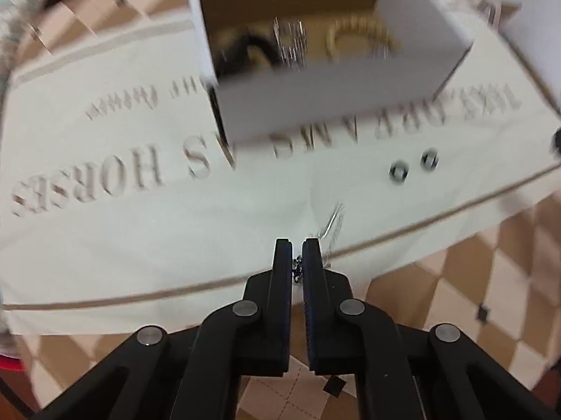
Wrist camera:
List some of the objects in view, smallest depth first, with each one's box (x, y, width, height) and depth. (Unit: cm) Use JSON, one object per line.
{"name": "silver jewelry", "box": [292, 202, 53, 81], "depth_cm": 19.5}
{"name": "black bracelet", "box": [214, 32, 67, 47], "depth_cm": 21.6}
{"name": "small black ring", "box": [389, 161, 20, 23], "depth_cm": 21.6}
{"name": "small black ring", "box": [421, 148, 18, 24], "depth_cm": 22.3}
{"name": "silver jewelry", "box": [273, 18, 35, 51], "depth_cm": 25.3}

